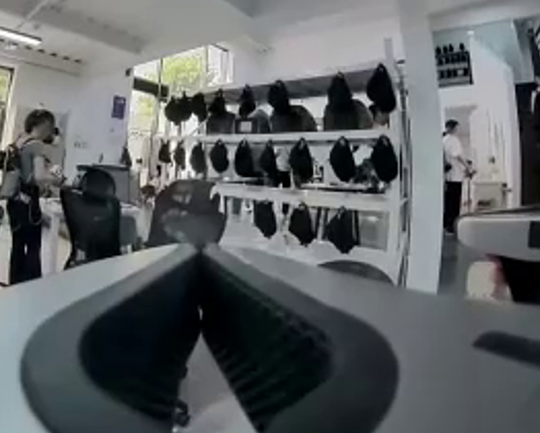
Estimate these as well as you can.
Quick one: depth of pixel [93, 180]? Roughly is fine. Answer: ~153 cm.
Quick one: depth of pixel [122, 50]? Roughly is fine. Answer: ~328 cm.
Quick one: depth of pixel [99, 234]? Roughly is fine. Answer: ~155 cm.
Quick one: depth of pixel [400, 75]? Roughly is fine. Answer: ~216 cm.
